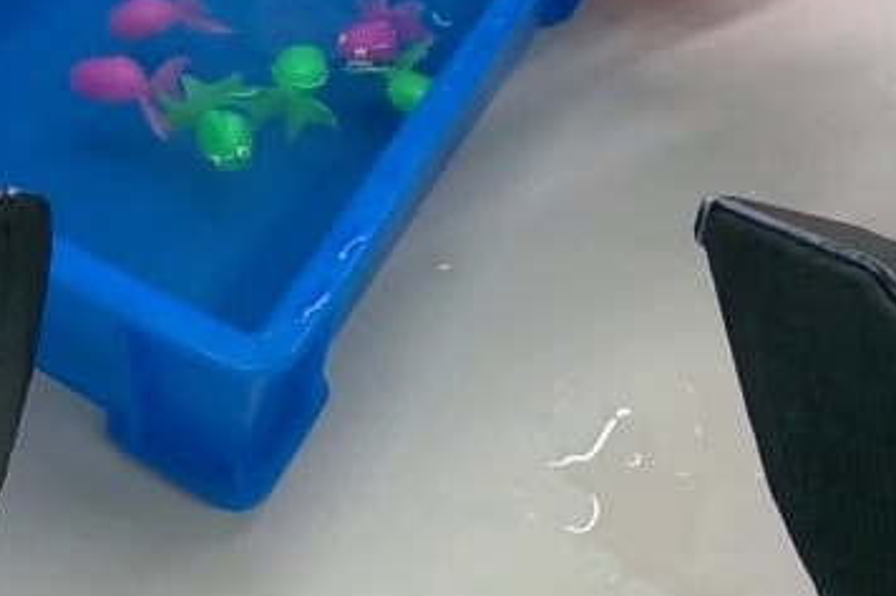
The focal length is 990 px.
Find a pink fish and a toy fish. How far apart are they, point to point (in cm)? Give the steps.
Pink fish: pixel (109, 81), depth: about 30.3 cm
Toy fish: pixel (298, 69), depth: about 32.6 cm
Difference in the image plane: about 5.7 cm
Depth difference = 32.6 - 30.3 = 2.3 cm
Total distance = sqrt(difference in the image plane^2 + depth difference^2) = sqrt(5.7^2 + 2.3^2) = 6.1 cm
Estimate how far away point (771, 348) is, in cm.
8.8
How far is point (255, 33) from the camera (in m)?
0.348
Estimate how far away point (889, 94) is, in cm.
41.8
